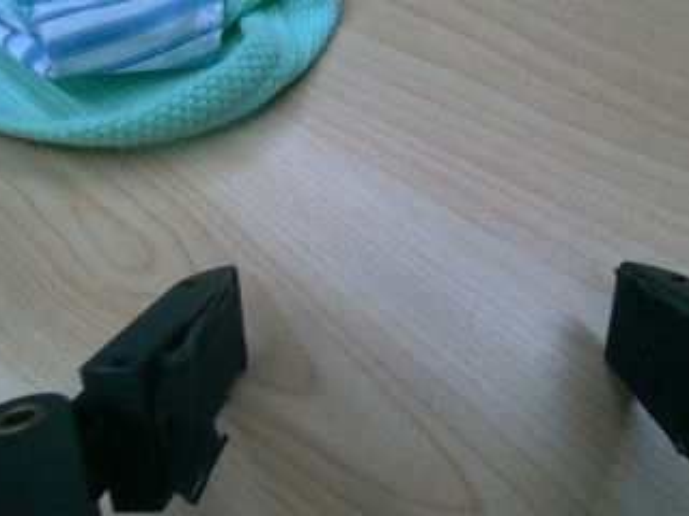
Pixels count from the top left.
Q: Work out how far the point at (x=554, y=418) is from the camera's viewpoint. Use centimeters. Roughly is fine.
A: 9cm
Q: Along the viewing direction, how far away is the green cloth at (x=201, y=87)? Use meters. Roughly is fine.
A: 0.13m
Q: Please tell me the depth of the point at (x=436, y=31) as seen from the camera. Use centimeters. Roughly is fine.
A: 15cm
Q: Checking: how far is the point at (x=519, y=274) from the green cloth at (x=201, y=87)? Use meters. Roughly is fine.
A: 0.10m
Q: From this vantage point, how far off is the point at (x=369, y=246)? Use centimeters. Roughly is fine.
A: 12cm
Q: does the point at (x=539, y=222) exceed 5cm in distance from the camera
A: yes
